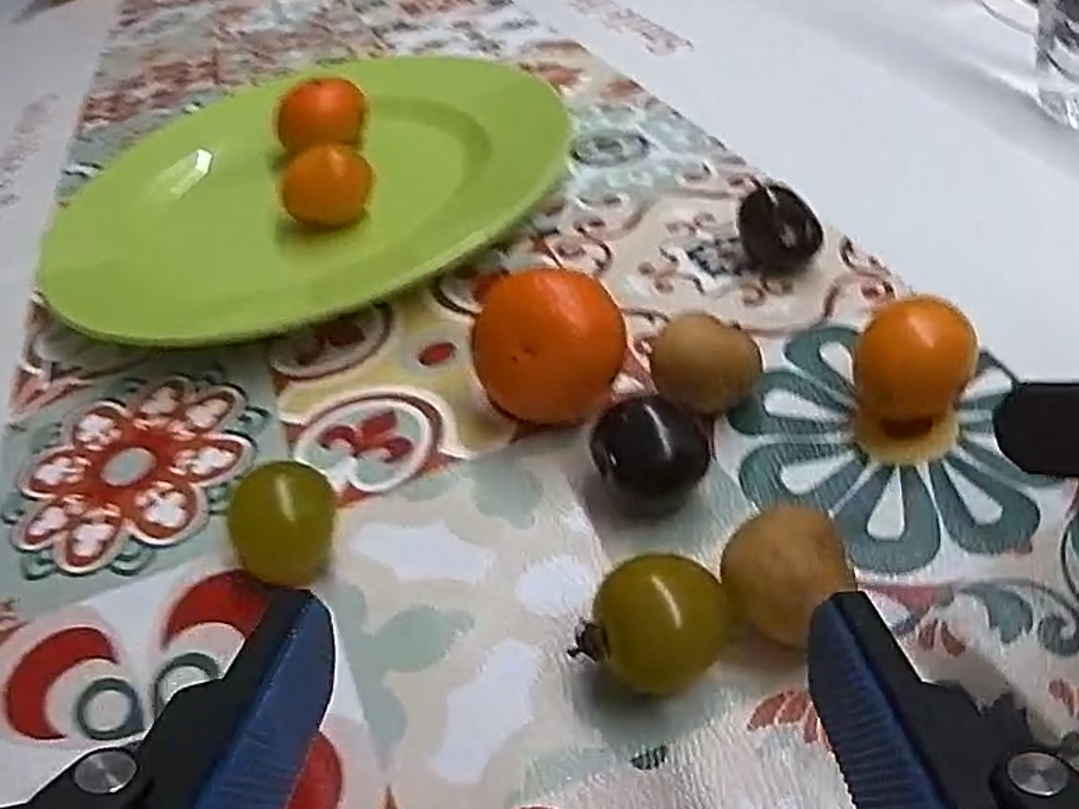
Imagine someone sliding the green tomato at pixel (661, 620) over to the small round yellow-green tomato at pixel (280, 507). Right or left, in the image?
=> Left.
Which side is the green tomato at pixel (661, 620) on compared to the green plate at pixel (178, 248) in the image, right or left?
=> Right.
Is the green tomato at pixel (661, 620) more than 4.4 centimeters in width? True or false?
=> False.
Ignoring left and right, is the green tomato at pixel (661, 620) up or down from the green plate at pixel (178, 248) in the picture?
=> Down.
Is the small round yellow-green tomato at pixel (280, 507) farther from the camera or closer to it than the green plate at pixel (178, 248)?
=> Closer.
